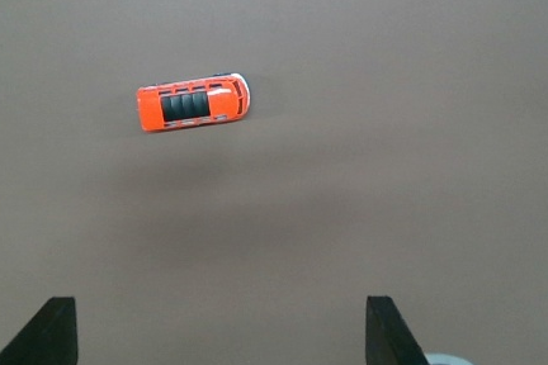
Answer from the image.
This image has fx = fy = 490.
to reach the small glossy orange toy bus the gripper should move how much each direction in its frame
In inches, please. Number only. Positive means left and down and forward.
Answer:
1.4, -2.0, 14.5
